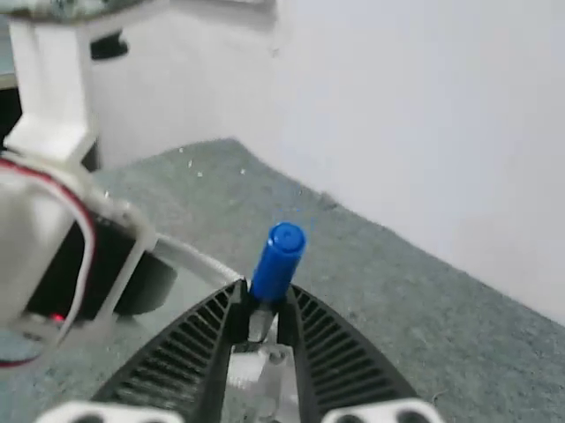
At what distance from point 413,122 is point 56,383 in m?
0.445

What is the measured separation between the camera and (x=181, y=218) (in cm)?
49.4

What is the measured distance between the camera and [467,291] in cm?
42.9

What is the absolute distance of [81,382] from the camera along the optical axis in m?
0.311

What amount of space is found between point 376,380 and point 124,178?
0.555 m

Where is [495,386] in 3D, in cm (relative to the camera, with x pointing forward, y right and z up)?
(33.4, 17.2, -14.6)

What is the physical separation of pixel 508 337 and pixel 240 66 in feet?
1.833

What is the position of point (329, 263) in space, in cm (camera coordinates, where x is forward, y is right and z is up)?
(43.8, 4.3, -5.7)

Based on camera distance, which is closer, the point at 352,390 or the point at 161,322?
the point at 352,390

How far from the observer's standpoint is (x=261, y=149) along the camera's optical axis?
2.301ft

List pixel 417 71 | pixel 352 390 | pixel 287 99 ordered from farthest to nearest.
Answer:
pixel 287 99 > pixel 417 71 > pixel 352 390

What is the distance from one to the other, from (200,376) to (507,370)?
0.351m

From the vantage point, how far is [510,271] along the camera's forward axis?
45.0 cm

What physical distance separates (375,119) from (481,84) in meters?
0.138

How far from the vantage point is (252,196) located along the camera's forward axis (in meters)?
0.542

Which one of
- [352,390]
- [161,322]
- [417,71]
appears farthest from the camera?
[417,71]

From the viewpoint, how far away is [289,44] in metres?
0.585

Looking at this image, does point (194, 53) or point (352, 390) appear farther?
point (194, 53)

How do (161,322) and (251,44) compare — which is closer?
(161,322)

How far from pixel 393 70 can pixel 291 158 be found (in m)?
0.229

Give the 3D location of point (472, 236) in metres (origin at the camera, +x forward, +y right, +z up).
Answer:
(0.471, 0.214, -0.029)

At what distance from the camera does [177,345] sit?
9.2 cm

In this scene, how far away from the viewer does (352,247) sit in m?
0.468
